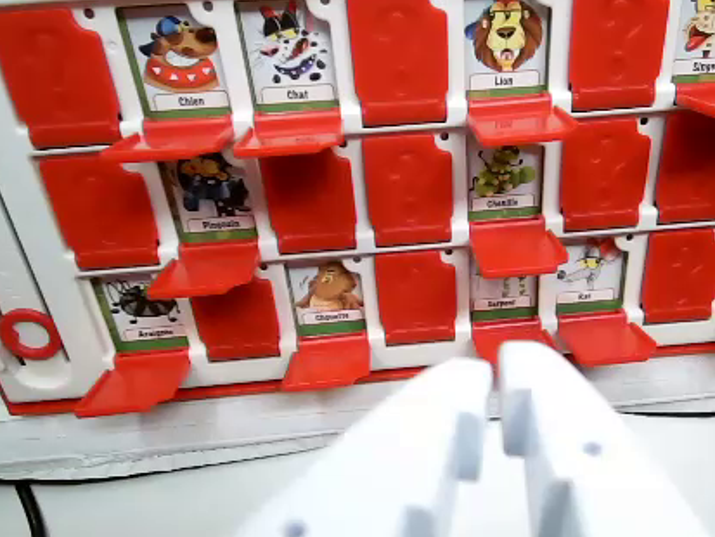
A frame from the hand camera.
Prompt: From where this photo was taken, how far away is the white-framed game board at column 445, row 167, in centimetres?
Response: 19.1 cm

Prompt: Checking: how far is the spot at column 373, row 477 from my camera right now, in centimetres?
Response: 7.0 cm

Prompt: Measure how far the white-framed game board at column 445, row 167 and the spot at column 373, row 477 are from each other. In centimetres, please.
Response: 13.7 cm

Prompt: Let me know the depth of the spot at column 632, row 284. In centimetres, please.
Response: 21.0 cm

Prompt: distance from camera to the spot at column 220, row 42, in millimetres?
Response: 180 mm

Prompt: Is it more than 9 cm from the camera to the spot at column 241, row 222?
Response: yes

